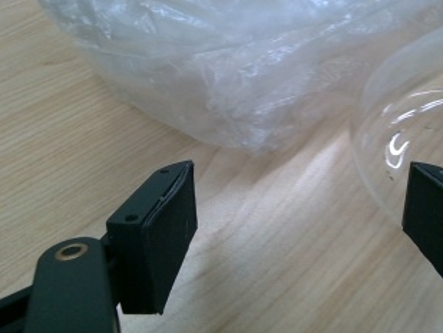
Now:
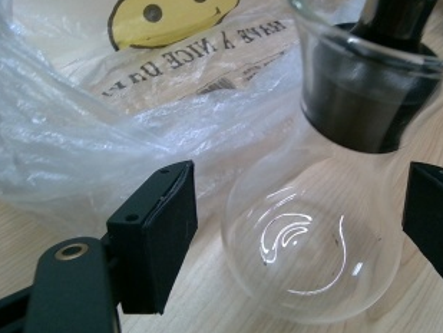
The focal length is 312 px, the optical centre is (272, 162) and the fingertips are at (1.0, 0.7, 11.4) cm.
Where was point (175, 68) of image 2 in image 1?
out of view
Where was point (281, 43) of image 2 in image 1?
out of view
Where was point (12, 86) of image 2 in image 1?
out of view
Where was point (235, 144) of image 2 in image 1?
[370, 25]
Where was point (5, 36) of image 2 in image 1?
out of view
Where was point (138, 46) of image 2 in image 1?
out of view
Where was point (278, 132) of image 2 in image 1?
[420, 21]
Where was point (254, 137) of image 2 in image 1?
[392, 21]
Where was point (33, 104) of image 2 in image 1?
out of view
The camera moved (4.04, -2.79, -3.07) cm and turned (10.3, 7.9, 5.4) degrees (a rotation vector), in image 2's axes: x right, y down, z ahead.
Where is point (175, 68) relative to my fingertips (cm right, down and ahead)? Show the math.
In image 1: out of view, so can't triangulate
Depth by eye ≈ 26.0 cm
Right of the camera = (x − centre x) × depth / focal length = (175 − 272) × 26.0 / 312 = -8.1 cm
Down from the camera = (y − centre y) × depth / focal length = (68 − 162) × 26.0 / 312 = -7.8 cm
From the fingertips = (right, down, depth) − fingertips = (-8.1, -7.8, 26.0) − (1.0, 0.7, 11.4) = (-9.1, -8.5, 14.6) cm
Would closing now pinch that exact spot? no
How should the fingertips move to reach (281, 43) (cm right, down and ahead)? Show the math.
In image 1: out of view, so can't triangulate
Depth by eye ≈ 31.4 cm
Right of the camera = (x − centre x) × depth / focal length = (281 − 272) × 31.4 / 312 = 0.9 cm
Down from the camera = (y − centre y) × depth / focal length = (43 − 162) × 31.4 / 312 = -12.0 cm
From the fingertips = (right, down, depth) − fingertips = (0.9, -12.0, 31.4) − (1.0, 0.7, 11.4) = (-0.1, -12.7, 20.0) cm
Would closing now pinch that exact spot? no
